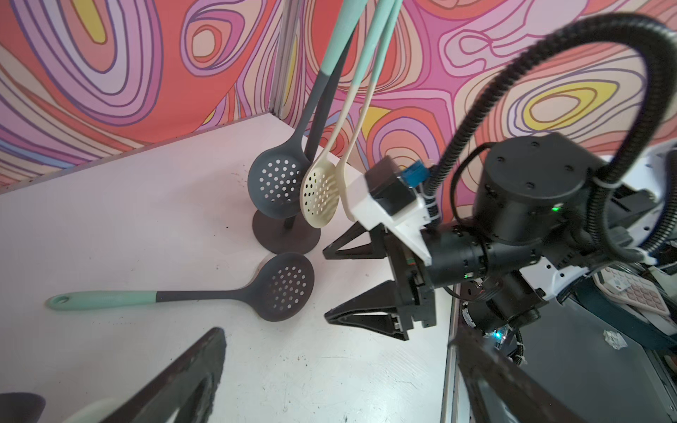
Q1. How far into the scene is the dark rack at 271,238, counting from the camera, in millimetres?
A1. approx. 457mm

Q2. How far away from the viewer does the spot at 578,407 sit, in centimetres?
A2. approx. 44.0cm

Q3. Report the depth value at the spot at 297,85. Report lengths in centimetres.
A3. approx. 80.0cm

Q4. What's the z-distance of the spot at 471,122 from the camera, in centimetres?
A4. approx. 14.0cm

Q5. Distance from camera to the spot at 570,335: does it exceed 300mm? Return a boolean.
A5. true

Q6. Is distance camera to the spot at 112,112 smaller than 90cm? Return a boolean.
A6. true

